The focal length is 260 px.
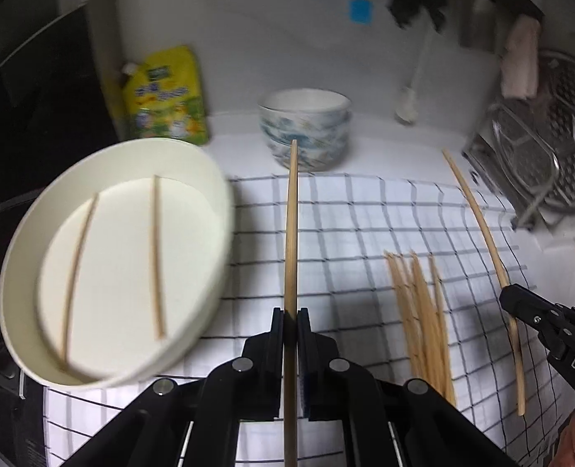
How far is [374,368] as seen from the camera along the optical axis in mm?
202

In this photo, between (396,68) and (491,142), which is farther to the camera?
(491,142)

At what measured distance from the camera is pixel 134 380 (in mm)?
134

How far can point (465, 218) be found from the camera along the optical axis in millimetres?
322

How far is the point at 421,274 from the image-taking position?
263mm

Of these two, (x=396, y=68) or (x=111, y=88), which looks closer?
(x=111, y=88)

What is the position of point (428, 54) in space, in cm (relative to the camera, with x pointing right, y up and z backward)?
(23.8, 31.3, -30.4)

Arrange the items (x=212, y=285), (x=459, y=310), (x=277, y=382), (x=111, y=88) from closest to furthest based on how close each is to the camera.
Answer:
(x=277, y=382) → (x=212, y=285) → (x=459, y=310) → (x=111, y=88)

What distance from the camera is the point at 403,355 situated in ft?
0.687

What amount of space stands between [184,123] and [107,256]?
0.240 m

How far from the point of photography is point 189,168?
27.5cm

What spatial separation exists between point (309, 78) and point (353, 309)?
347 millimetres

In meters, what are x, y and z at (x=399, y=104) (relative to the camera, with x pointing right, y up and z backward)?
(0.198, 0.234, -0.382)

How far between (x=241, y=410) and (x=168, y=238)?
0.221 meters

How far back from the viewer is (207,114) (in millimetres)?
384

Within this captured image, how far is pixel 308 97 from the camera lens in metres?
0.336

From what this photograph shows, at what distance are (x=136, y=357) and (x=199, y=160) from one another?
0.670ft
